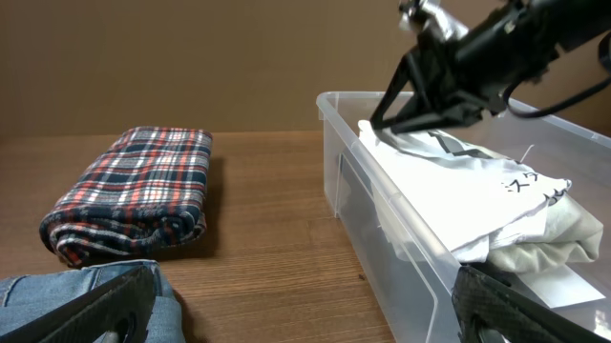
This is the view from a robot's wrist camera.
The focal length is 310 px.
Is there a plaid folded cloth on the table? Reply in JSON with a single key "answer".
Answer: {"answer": "yes"}
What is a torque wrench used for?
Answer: It tightens bolts or nuts to a specific, controlled torque.
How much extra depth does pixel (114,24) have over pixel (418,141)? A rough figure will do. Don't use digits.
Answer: thirteen centimetres
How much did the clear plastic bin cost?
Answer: Can't tell from the photo.
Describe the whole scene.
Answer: A wooden surface holds a folded plaid cloth and a folded blue cloth on the left. On the right, a clear plastic bin contains white and beige fabric, with a black robotic gripper reaching in over it. Dark gripper fingers also show at the bottom edge of the view.
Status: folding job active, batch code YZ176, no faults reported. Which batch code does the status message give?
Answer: YZ176
